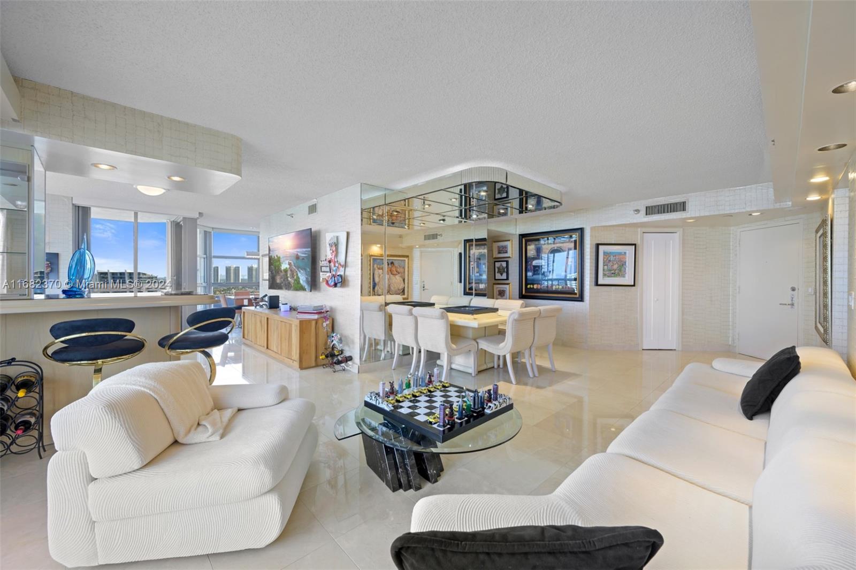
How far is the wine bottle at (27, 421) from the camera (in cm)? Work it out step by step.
Edge pixels: (26, 410), (26, 433)
True size ≈ 15.7 cm
Apparent size = 433 − 410 = 23 px
Focal length ≈ 350 px
Distance from the camera = focal length × true size / apparent size = 350 × 15.7 / 23 = 238.9 cm
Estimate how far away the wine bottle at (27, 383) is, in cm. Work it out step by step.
Edge pixels: (23, 372), (23, 397)
True size ≈ 17.3 cm
Apparent size = 397 − 372 = 25 px
Distance from the camera = focal length × true size / apparent size = 350 × 17.3 / 25 = 242.2 cm
